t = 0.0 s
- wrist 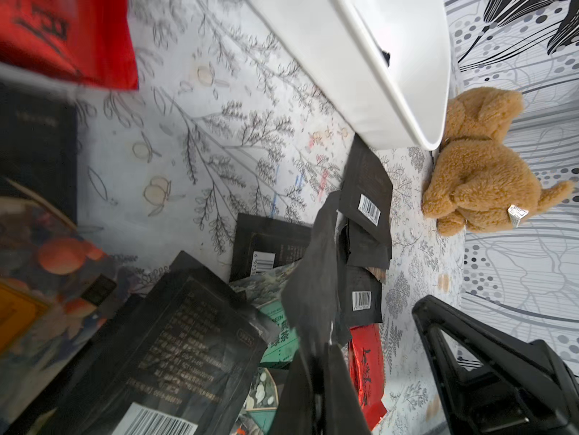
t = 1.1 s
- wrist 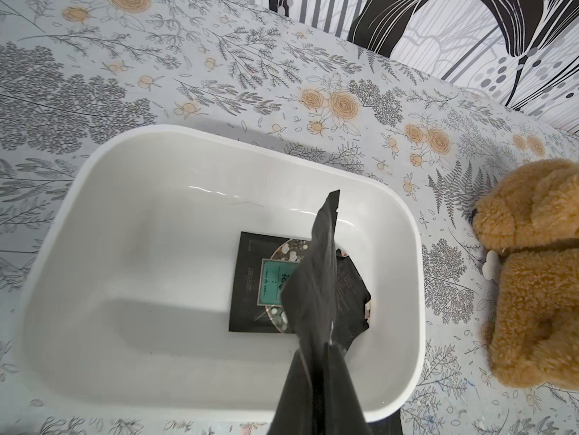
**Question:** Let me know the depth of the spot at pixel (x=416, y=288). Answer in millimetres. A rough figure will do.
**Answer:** 189 mm.

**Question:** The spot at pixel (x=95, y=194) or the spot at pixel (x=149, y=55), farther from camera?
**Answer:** The spot at pixel (x=149, y=55).

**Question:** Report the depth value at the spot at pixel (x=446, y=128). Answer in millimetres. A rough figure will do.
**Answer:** 344 mm.

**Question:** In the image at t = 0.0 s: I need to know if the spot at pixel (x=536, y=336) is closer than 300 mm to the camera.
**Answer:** Nope.

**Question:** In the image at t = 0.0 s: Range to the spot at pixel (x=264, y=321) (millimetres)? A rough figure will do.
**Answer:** 161 mm.

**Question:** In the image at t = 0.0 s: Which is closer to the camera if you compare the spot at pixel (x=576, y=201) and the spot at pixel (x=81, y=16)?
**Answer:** The spot at pixel (x=81, y=16).

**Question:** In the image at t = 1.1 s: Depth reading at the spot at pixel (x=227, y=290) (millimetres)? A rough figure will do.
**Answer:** 214 mm.

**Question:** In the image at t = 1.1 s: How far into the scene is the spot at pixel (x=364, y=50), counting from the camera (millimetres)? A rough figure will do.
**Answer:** 352 mm.

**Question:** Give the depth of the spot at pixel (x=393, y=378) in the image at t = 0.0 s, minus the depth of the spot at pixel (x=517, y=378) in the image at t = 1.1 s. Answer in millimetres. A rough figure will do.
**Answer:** 84 mm.

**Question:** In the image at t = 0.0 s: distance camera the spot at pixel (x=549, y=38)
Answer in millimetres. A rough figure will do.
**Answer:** 451 mm.

